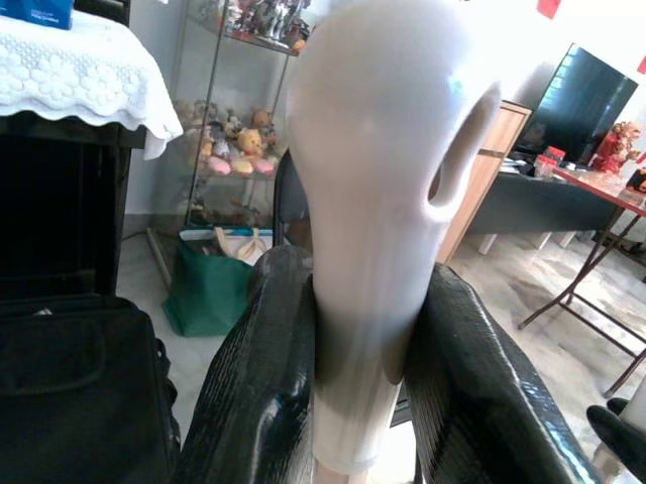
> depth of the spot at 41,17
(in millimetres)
roughly 611 millimetres
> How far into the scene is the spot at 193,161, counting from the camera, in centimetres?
roughly 112.7 centimetres
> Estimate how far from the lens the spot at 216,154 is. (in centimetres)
roughly 122.1 centimetres
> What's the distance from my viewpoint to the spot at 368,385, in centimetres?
roughly 8.3 centimetres
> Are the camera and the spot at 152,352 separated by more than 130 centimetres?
no
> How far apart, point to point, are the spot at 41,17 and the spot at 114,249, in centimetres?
roughly 45.9 centimetres
